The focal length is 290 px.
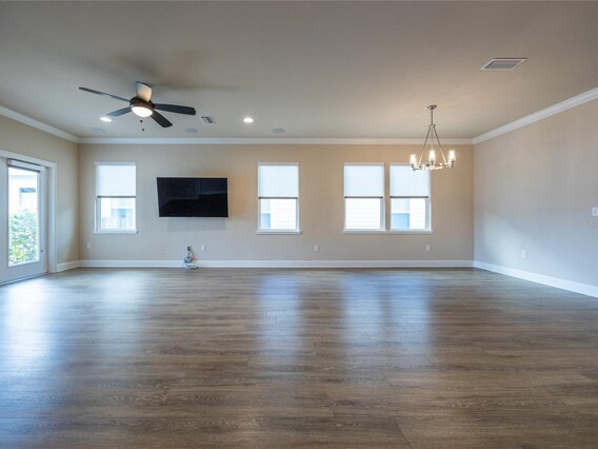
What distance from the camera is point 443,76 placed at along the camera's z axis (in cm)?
372

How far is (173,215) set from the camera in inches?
251

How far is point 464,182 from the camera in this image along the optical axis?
22.3 feet

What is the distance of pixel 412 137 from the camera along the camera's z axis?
6551 mm

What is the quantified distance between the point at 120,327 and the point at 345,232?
4.84 metres

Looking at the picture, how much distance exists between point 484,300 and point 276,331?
9.94ft

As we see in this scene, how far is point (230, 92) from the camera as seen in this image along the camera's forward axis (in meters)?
4.08

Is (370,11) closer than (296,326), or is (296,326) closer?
(370,11)

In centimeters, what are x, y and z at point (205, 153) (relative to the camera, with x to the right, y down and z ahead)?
(-216, -163, 650)

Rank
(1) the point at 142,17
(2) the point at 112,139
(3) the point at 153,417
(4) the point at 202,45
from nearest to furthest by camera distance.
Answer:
(3) the point at 153,417
(1) the point at 142,17
(4) the point at 202,45
(2) the point at 112,139

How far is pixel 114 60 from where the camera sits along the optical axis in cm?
320

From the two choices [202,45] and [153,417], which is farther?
[202,45]

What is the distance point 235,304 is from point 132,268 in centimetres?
388

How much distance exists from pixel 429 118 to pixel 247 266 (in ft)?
15.5

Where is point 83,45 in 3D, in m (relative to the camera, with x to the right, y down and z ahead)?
(-2.27, -1.88, 2.92)

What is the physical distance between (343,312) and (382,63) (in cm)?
297

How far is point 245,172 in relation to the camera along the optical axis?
6559 mm

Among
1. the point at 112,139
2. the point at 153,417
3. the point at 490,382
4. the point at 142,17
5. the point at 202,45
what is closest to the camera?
the point at 153,417

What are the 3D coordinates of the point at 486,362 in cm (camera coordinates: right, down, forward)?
(148, 109, 235)

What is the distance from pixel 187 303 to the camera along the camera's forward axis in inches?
150

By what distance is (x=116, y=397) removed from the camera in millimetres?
1765

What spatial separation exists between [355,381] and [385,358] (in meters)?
0.45

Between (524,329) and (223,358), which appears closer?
(223,358)
